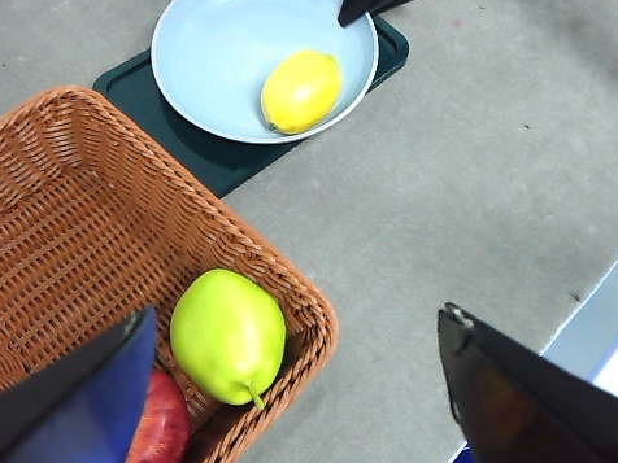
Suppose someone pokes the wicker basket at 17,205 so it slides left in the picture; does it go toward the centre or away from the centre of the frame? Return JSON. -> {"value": "away from the centre"}
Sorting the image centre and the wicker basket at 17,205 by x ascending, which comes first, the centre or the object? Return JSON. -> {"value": "the object"}
